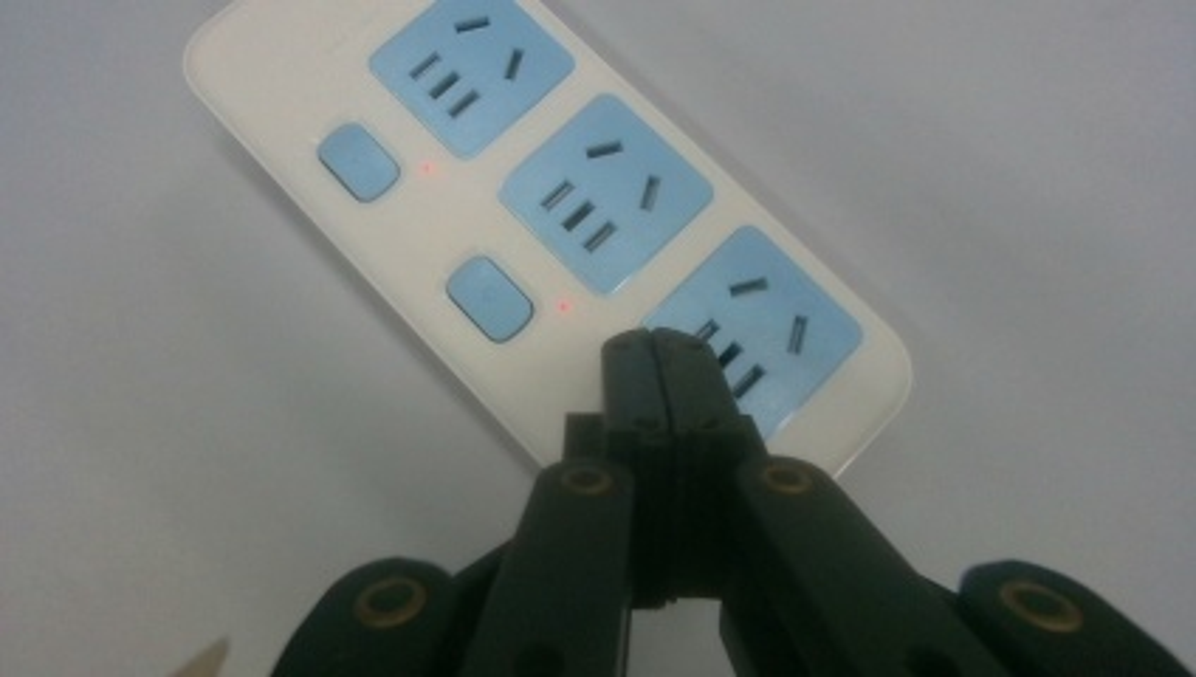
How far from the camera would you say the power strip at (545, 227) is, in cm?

12.9 cm.

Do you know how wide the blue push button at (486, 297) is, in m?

0.011 m.

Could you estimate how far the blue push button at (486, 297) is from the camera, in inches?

5.0 in.

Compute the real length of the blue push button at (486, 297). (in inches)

0.7 in.

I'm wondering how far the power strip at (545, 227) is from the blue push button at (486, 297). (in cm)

1.9 cm.

